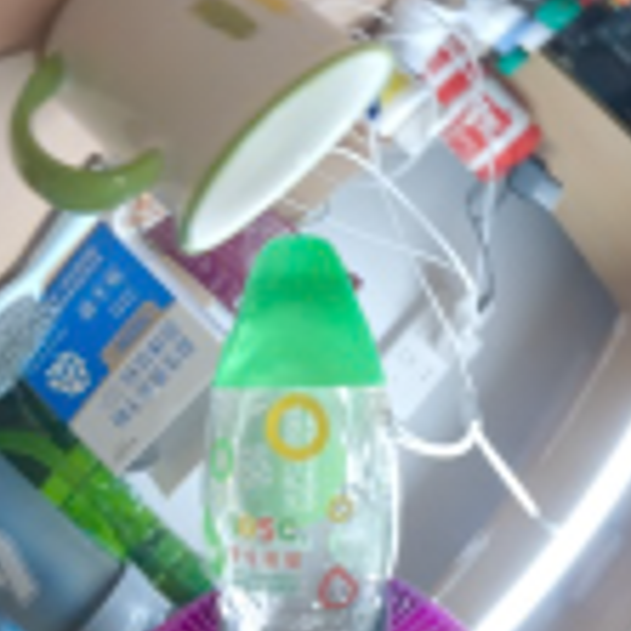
<question>Could you estimate how far the spot at pixel [59, 213] is from the camera?</question>
<answer>about 0.25 m</answer>
<question>which of the spot at pixel [497, 190] and the spot at pixel [491, 412] does the camera see from farther away</question>
<answer>the spot at pixel [491, 412]</answer>
<question>How far is the spot at pixel [150, 383] from me, looking through this camera?</question>
<answer>about 0.31 m</answer>
<question>Which of these is closer to the viewer: the spot at pixel [565, 14] or the spot at pixel [412, 389]?</question>
<answer>the spot at pixel [565, 14]</answer>
<question>What is the distance between the camera and the spot at pixel [474, 531]?</question>
<answer>about 0.61 m</answer>
